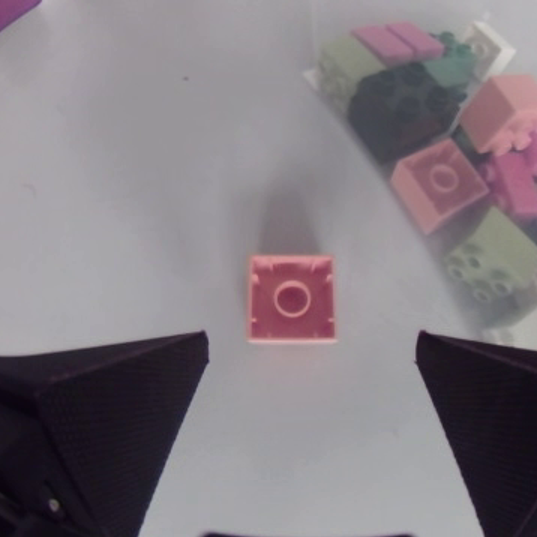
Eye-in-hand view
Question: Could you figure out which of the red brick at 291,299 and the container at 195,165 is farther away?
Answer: container

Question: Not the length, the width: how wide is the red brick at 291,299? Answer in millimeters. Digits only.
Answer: 31

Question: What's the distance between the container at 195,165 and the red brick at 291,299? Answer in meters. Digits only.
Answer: 0.087

